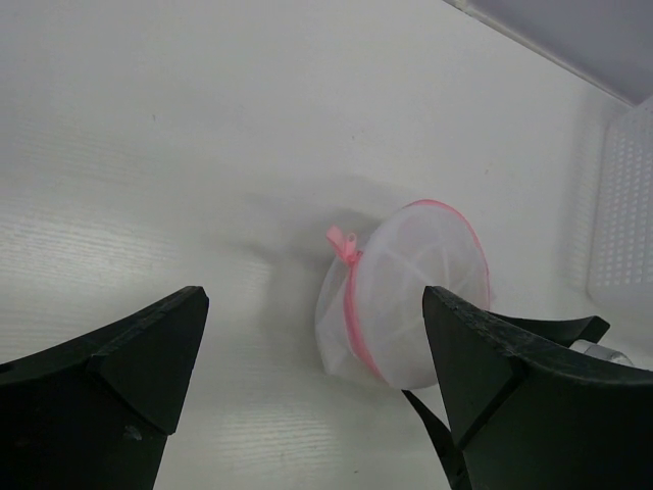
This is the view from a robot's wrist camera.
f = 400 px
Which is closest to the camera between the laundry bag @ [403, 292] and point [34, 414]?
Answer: point [34, 414]
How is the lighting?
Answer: Dim, with soft shadows
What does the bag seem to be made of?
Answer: It seems to be made of thin, see-through mesh fabric.
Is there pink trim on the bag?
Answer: Yes, the bag has pink trim.
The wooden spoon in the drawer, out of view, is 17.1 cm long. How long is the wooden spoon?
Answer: The wooden spoon is 17.1 cm long.
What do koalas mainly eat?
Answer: Koalas mainly eat eucalyptus leaves.
